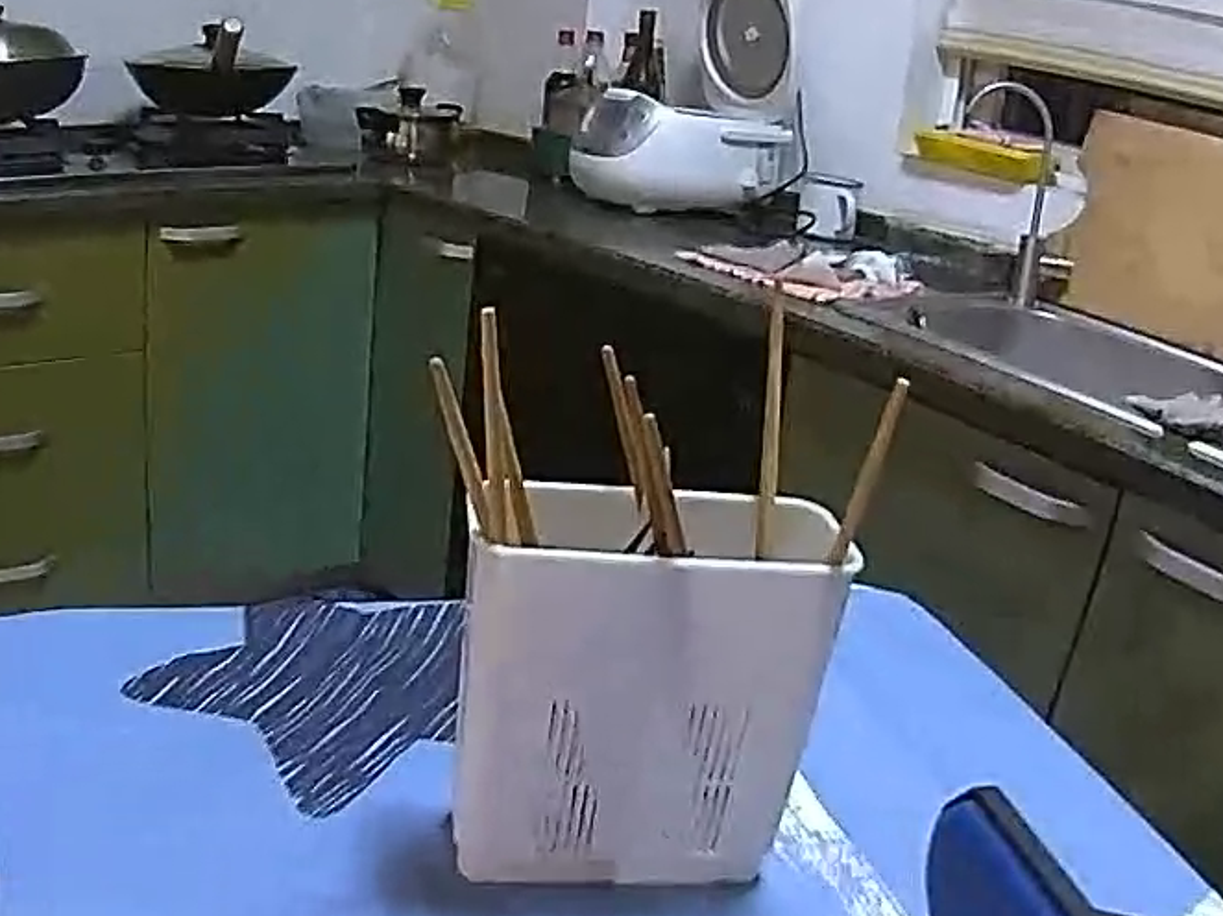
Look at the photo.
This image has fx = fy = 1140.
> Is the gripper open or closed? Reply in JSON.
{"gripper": "unclear"}
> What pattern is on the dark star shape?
white diagonal streaks
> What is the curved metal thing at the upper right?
a faucet
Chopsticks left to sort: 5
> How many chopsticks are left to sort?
5 chopsticks
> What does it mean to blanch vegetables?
boil briefly, then cool in ice water
